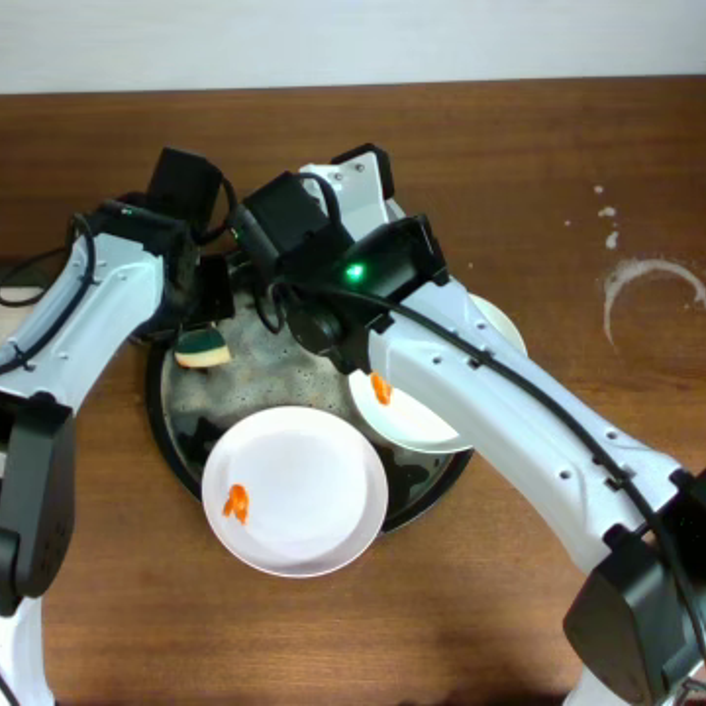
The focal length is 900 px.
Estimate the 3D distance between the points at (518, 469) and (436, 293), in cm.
11.3
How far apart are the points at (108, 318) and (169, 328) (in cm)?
25.2
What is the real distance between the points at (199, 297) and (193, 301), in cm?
1.4
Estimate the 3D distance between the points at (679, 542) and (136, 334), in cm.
50.8
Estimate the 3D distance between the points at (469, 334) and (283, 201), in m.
0.16
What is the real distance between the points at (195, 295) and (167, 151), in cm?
13.0
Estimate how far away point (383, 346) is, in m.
0.52
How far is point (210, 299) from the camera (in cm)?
84.1
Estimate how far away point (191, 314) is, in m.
0.82
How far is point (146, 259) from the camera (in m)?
0.63
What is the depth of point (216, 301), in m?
0.84
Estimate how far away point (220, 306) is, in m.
0.84
